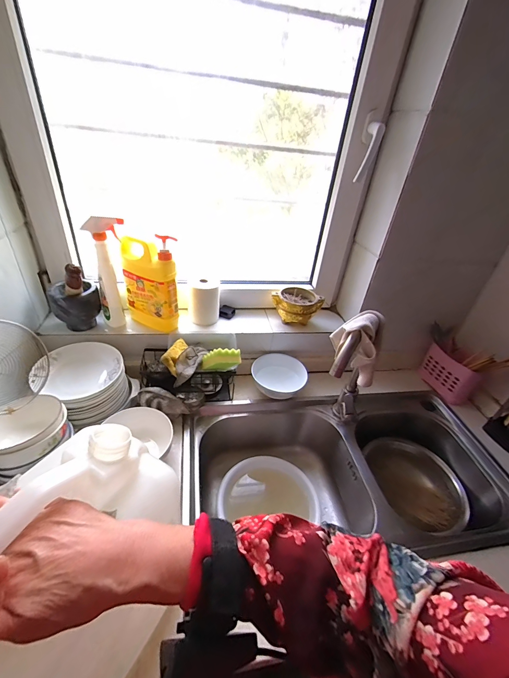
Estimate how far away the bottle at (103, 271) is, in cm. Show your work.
Edge pixels: (105, 216), (109, 326)
Actual span: about 25.9 cm
Apparent span = sqrt((109 - 105)^2 + (326 - 216)^2) = 110 px
Focal length: about 300 px
Depth = focal length * actual span / apparent span = 300 * 25.9 / 110 = 70.6 cm
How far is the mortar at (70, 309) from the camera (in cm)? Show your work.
Edge pixels: (49, 305), (101, 305)
Actual span: about 12.6 cm
Apparent span = 101 - 49 = 52 px
Depth = focal length * actual span / apparent span = 300 * 12.6 / 52 = 72.7 cm
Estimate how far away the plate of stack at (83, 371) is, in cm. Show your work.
Edge pixels: (44, 385), (125, 369)
Actual span: about 18.3 cm
Apparent span = sqrt((125 - 44)^2 + (385 - 369)^2) = 83 px
Depth = focal length * actual span / apparent span = 300 * 18.3 / 83 = 66.1 cm
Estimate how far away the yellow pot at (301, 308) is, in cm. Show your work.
Edge pixels: (272, 300), (324, 300)
Actual span: about 14.7 cm
Apparent span = 324 - 272 = 52 px
Depth = focal length * actual span / apparent span = 300 * 14.7 / 52 = 84.8 cm
